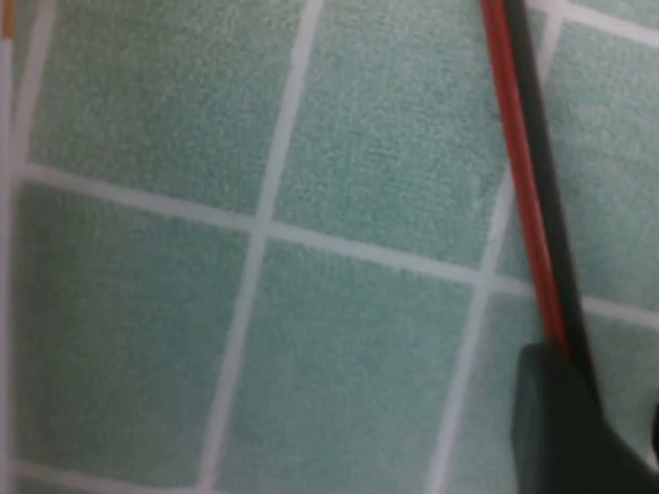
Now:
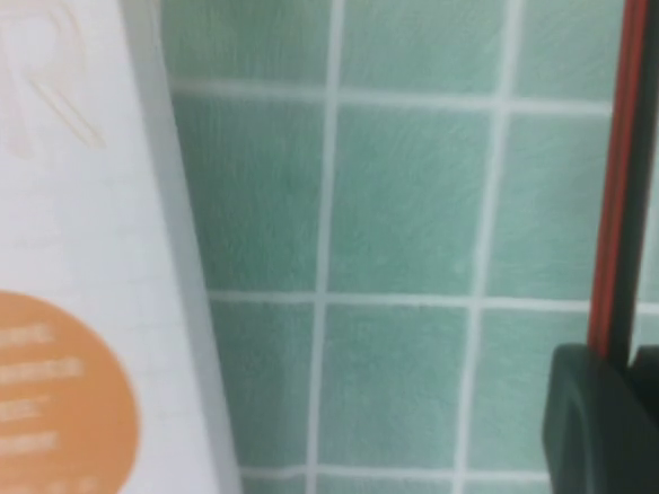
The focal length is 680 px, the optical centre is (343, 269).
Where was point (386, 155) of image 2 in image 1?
[365, 309]
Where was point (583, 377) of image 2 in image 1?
on the gripper
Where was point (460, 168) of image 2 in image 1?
[461, 345]
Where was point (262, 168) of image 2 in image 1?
[190, 298]
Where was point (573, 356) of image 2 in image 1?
on the gripper
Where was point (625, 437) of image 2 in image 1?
on the gripper
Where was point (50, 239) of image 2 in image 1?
out of view
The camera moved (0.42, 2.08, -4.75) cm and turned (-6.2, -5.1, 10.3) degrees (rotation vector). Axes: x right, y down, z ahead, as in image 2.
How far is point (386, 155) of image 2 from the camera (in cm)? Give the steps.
In image 1: (365, 309)
Lens distortion: small
Corrected for the turn = (365, 309) rotated by (6.2, 5.1, -10.3) degrees = (426, 226)
Shift in y = 226 - 155 = 71 px
Pixels from centre = 226 - 269 = -43 px
Depth = (focal length × move down - pixels from centre × move ahead) / shift = (680 × 2.08 - (-43) × (-4.75)) / 71 = (1414.4 - 204.25) / 71 = 1210.15 / 71 = 17.0 cm
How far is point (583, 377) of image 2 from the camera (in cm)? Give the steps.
In image 1: it moves with the camera, so can't triangulate
Depth by eye ≈ 10.4 cm
